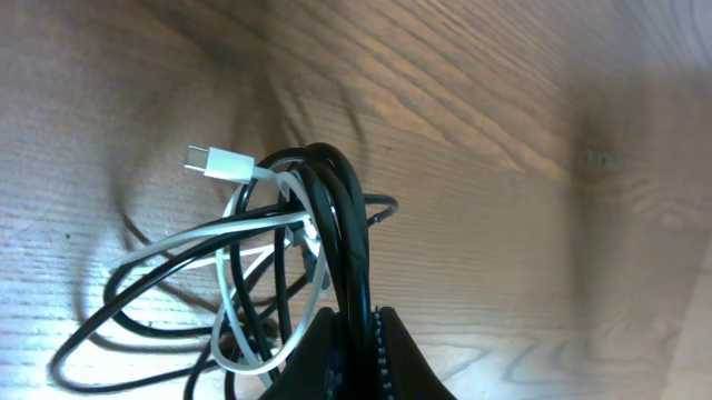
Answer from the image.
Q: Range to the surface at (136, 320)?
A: That's 7.4 inches.
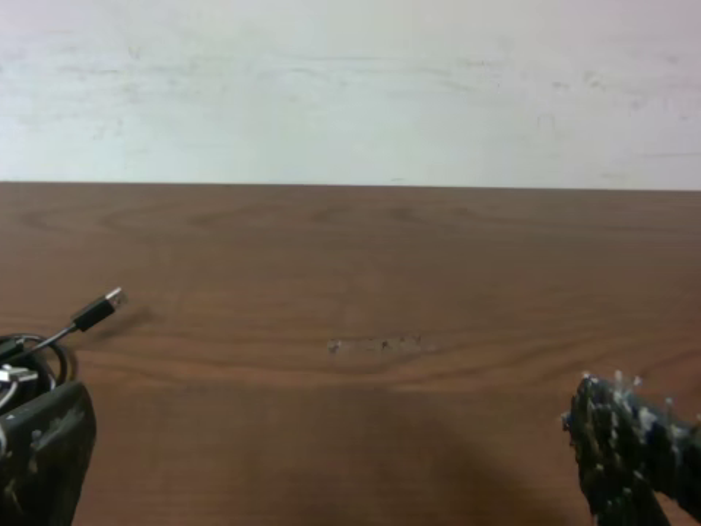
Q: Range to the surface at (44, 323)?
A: That's 14.3 inches.
